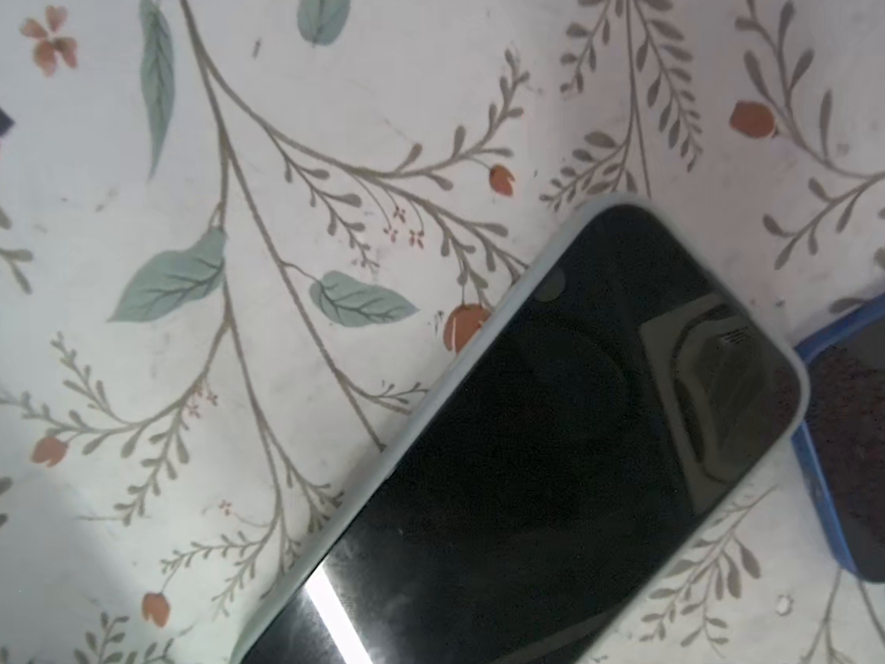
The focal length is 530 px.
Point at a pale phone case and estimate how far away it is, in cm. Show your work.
Position in the image: (795, 387)
Edge pixels: (407, 426), (628, 606)
Apparent size = sqrt((628 - 407)**2 + (606 - 426)**2) = 285 px
Real size ~ 7.5 cm
Depth = focal length * real size / apparent size = 530 * 7.5 / 285 = 13.9 cm
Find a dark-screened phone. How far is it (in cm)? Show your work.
Position in the image: (518, 502)
Edge pixels: (407, 422), (624, 611)
Apparent size = sqrt((624 - 407)**2 + (611 - 422)**2) = 288 px
Real size ~ 7.5 cm
Depth = focal length * real size / apparent size = 530 * 7.5 / 288 = 13.8 cm
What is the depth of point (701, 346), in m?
0.125
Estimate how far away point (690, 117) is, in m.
0.121
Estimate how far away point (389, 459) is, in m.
0.124
